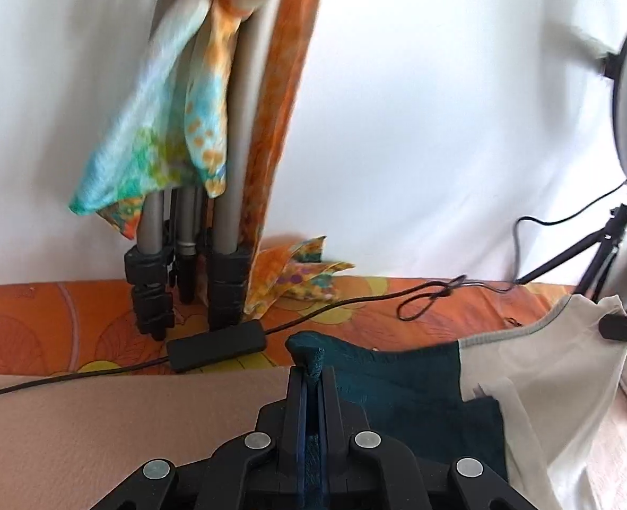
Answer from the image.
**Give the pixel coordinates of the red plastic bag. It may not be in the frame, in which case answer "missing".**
missing

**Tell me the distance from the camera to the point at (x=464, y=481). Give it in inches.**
2.2 inches

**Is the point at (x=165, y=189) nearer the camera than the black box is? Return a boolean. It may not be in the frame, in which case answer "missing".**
true

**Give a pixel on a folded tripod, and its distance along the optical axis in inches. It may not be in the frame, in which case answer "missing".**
(x=191, y=258), 7.3 inches

